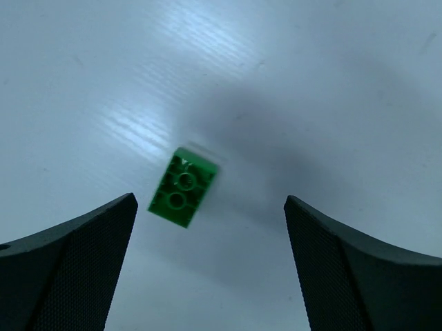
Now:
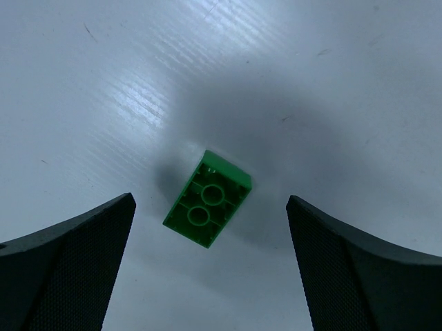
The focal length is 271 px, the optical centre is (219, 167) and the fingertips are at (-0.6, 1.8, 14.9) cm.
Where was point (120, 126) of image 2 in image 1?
[107, 133]
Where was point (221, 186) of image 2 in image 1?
[193, 174]
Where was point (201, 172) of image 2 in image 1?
[175, 163]
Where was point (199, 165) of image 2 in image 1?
[173, 157]
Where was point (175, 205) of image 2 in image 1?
[157, 193]
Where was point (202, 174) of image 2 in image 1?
[176, 165]
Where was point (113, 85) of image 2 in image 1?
[100, 101]
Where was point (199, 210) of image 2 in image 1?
[176, 196]
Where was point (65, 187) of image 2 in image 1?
[64, 190]
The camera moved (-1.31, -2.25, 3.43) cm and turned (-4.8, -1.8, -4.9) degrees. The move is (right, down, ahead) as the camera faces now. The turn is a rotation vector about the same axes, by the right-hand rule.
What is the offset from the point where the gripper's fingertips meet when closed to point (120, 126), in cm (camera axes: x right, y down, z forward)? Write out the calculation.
Match in image 1: (107, 133)
Lens distortion: small
Corrected for the turn = (107, 133) rotated by (4.8, 1.8, 4.9) degrees = (119, 101)
Parallax in y = 101 - 126 = -25 px
Pixels from centre = 101 - 167 = -66 px
Depth = (focal length * move down - pixels from centre * move ahead) / parallax = (271 * (-2.25) - (-66) * 3.43) / (-25) = (-609.75 - (-226.38)) / (-25) = -383.37 / (-25) = 15.3 cm
Right of the camera = (x - centre x) * depth / focal length = (120 - 219) * 15.3 / 271 = -5.6 cm
Down from the camera = (y - centre y) * depth / focal length = (126 - 167) * 15.3 / 271 = -2.3 cm
Offset = (right, down, depth) - fingertips = (-5.6, -2.3, 15.3) - (-0.6, 1.8, 14.9) = (-5.0, -4.1, 0.4) cm
Is that point where the fingertips would close? no
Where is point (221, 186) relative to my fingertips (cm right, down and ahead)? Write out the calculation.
Match in image 1: (193, 174)
Lens distortion: small
Corrected for the turn = (193, 174) rotated by (4.8, 1.8, 4.9) degrees = (202, 149)
Parallax in y = 149 - 186 = -37 px
Pixels from centre = 149 - 167 = -18 px
Depth = (focal length * move down - pixels from centre * move ahead) / parallax = (271 * (-2.25) - (-18) * 3.43) / (-37) = (-609.75 - (-61.74)) / (-37) = -548.01 / (-37) = 14.8 cm
Right of the camera = (x - centre x) * depth / focal length = (221 - 219) * 14.8 / 271 = 0.1 cm
Down from the camera = (y - centre y) * depth / focal length = (186 - 167) * 14.8 / 271 = 1.0 cm
Offset = (right, down, depth) - fingertips = (0.1, 1.0, 14.8) - (-0.6, 1.8, 14.9) = (0.7, -0.8, -0.1) cm
Is that point where the fingertips would close? yes
